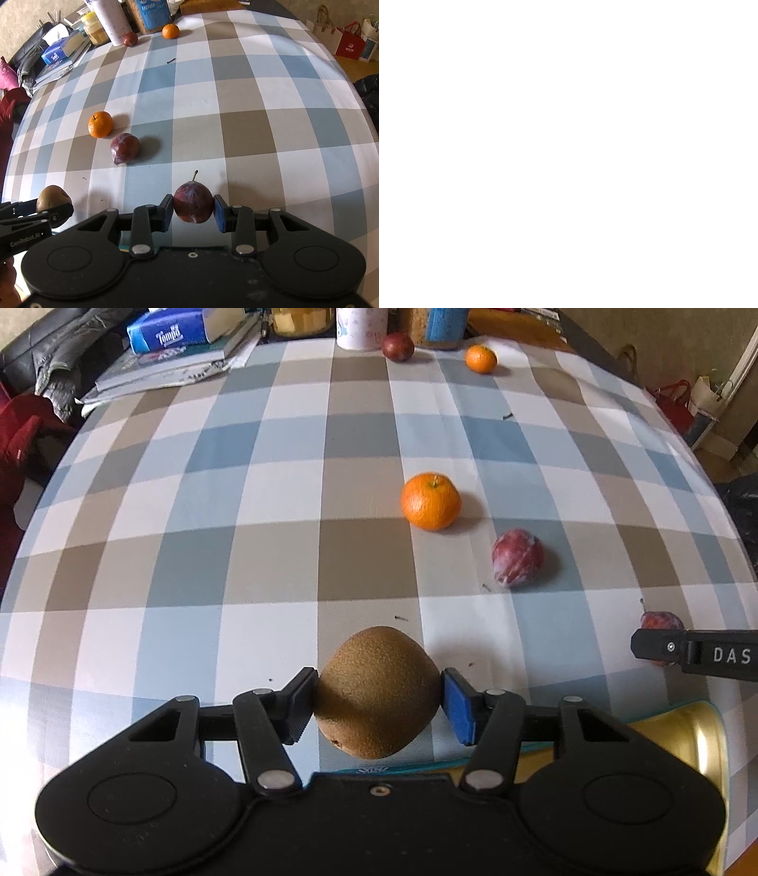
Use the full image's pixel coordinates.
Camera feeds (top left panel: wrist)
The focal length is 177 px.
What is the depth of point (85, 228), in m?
0.07
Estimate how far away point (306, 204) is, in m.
0.17
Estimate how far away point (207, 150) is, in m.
0.21
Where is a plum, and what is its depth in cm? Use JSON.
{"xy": [193, 201], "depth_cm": 12.6}
